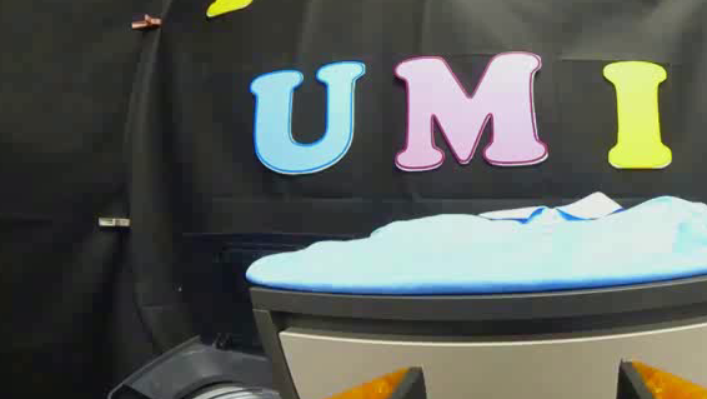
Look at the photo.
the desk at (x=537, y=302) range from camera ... 207 millimeters
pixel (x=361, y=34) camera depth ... 1004 millimeters
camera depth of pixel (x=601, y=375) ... 198 millimeters
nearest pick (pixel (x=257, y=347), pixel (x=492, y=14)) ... pixel (x=257, y=347)
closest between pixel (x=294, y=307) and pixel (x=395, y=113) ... pixel (x=294, y=307)
